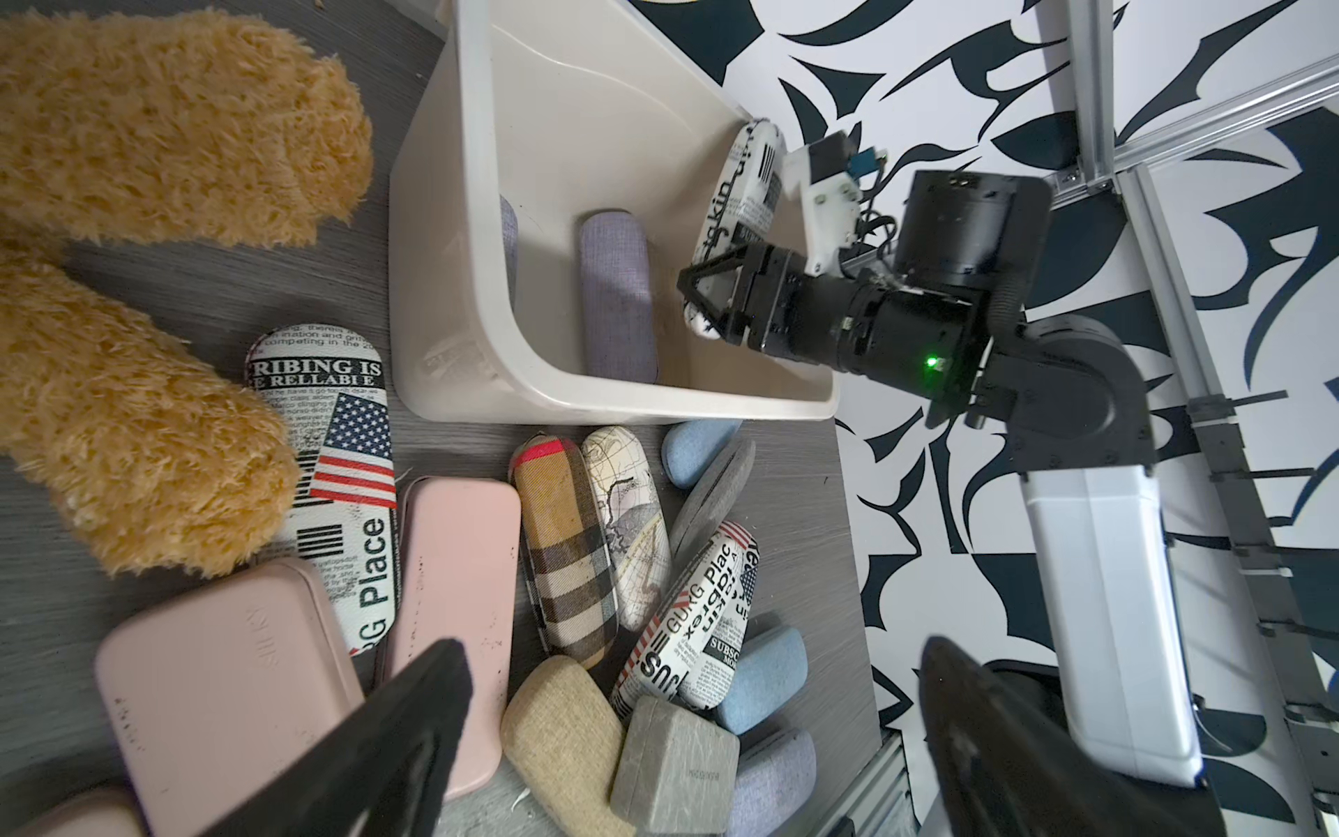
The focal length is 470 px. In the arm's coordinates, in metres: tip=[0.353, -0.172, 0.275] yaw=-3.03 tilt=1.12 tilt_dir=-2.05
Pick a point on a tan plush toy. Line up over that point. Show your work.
Tan plush toy: at (178, 129)
Going straight down, the gripper lands at: (348, 630)
Offset right in the image ≈ -0.106 m
Offset up in the image ≈ 0.144 m
Image right, in the arm's axes = (cos(yaw), sin(yaw)) = (cos(-3.03), sin(-3.03)) = (-0.994, -0.111)
Image up, in the arm's axes = (-sin(yaw), cos(yaw)) = (0.111, -0.994)
Move = offset right × image right + offset up × image up = -0.106 × (-0.994, -0.111) + 0.144 × (0.111, -0.994) = (0.121, -0.131) m
Goal = tip + move = (0.353, -0.172) + (0.121, -0.131) = (0.474, -0.303) m
Length of the move = √(0.121² + (-0.131)²) = 0.178 m
Lined up before the move (within 0.02 m)? 0.178 ≥ 0.02, so no
